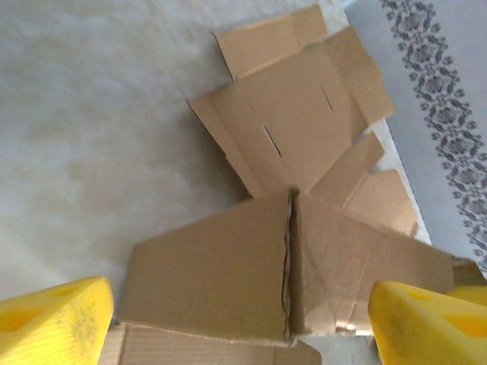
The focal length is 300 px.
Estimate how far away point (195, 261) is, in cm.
14.8
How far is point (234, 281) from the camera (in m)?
0.12
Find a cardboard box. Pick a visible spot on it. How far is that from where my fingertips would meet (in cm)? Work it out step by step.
Where the fingertips would meet: at (241, 294), depth ~ 9.4 cm
Cardboard box: at (275, 270), depth ~ 10.7 cm
Forward = object depth - fingertip depth = 10.7 - 9.4 = 1.3 cm
Right of the fingertips ~ 1.2 cm
Down from the fingertips ~ -0.4 cm
Straight-line distance = sqrt(forward**2 + right**2 + down**2) = sqrt(1.3**2 + 1.2**2 + (-0.4)**2) = 1.8 cm
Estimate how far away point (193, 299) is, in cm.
13.7
